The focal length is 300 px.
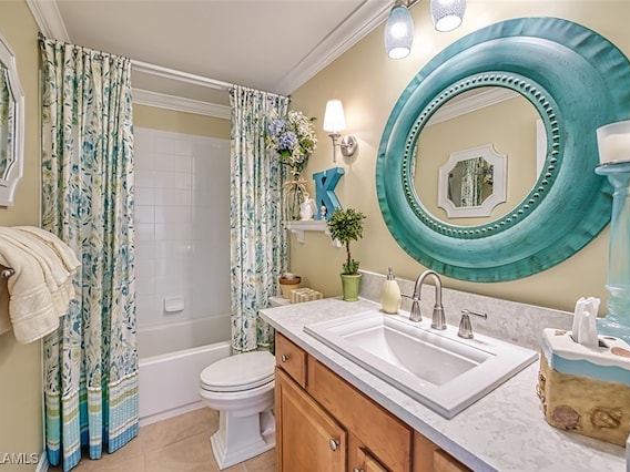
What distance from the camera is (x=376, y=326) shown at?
1.31 meters

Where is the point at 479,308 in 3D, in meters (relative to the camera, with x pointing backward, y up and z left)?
(-1.13, -0.28, -0.63)

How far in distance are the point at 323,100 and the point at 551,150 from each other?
149cm

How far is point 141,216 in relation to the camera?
271 centimetres

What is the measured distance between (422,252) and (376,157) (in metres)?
0.59

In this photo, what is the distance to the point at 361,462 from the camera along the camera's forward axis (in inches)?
34.3

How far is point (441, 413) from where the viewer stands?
669mm

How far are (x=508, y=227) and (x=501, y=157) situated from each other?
0.26 m

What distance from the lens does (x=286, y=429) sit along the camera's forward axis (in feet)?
4.21

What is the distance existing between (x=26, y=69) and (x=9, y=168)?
63cm

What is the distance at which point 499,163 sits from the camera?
110 cm

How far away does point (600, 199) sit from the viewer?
2.82ft

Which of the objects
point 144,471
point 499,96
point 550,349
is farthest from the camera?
point 144,471

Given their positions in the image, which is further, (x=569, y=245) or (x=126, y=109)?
(x=126, y=109)

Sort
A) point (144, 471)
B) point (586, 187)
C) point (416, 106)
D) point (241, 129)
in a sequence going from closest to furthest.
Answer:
point (586, 187)
point (416, 106)
point (144, 471)
point (241, 129)

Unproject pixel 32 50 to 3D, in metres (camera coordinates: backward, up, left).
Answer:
(-1.54, 0.96, 1.46)

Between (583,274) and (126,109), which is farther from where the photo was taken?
(126,109)

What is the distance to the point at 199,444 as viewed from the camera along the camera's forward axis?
71.9 inches

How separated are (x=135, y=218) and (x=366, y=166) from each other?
215cm

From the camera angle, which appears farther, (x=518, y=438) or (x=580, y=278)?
(x=580, y=278)

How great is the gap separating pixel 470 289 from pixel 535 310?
0.24 m

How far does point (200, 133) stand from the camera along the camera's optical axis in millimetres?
2923

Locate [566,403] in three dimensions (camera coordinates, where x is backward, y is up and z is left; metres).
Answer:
(-0.61, -0.35, -0.52)
